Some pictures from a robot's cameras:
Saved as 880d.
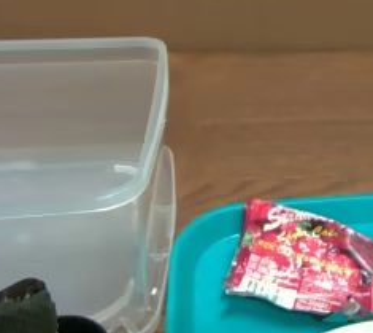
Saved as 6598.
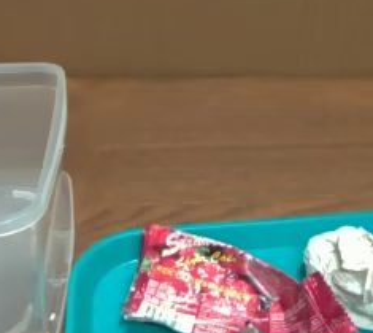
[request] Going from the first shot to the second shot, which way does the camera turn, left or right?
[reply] Right.
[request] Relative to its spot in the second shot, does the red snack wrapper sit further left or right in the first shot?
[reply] Right.
